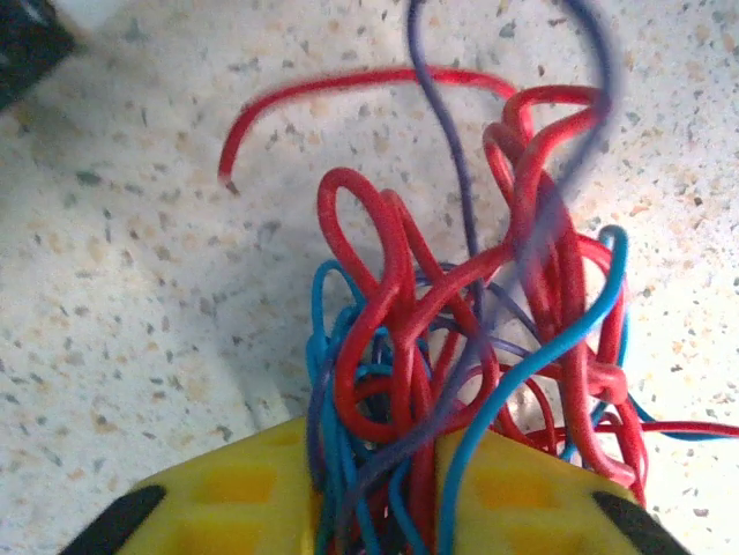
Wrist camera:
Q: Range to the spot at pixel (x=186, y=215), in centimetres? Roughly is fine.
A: Approximately 10 centimetres.
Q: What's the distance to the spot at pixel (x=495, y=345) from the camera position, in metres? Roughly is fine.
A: Approximately 0.10 metres.
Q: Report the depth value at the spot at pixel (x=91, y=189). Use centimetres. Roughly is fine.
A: Approximately 9 centimetres.
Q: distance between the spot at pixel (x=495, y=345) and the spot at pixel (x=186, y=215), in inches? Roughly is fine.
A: Approximately 3 inches.
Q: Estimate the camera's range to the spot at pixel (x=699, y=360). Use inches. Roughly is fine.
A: Approximately 4 inches.
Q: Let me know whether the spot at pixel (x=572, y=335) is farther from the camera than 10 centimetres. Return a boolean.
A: False
